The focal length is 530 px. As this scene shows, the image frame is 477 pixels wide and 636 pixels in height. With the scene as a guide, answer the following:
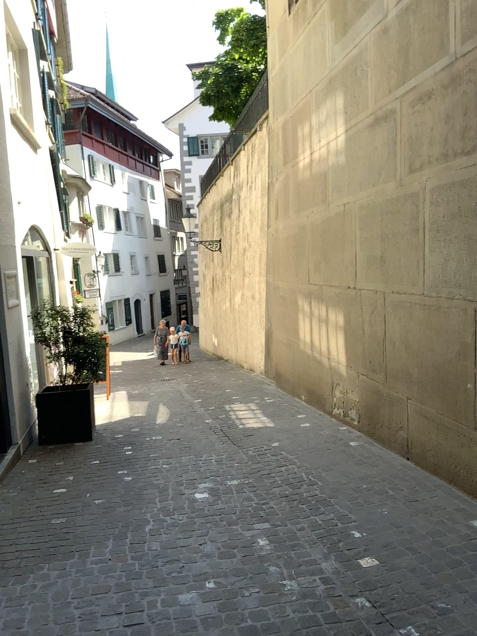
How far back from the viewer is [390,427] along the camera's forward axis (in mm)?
4926

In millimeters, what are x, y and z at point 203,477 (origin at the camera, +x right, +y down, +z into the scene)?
(-310, 1393, 4594)

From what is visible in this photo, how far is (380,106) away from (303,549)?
12.3 feet

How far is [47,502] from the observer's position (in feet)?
13.9

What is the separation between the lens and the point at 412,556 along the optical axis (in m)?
3.01

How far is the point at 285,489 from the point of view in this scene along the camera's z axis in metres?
4.21

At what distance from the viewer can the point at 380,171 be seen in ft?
15.9

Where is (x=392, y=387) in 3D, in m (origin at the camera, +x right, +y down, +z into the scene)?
(1.39, 0.65, 4.83)

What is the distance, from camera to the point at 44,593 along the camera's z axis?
2838 millimetres

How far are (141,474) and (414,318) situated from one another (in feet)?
8.99

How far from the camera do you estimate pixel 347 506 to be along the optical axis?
3.78 m

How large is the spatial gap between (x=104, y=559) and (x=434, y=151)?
11.7 ft

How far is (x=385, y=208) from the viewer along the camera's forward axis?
4.77 m

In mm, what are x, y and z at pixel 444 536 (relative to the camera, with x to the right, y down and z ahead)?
(1236, 1328, 3195)

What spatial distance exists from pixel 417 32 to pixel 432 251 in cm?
172

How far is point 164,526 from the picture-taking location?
3.62m

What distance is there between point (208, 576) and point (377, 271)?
10.3ft
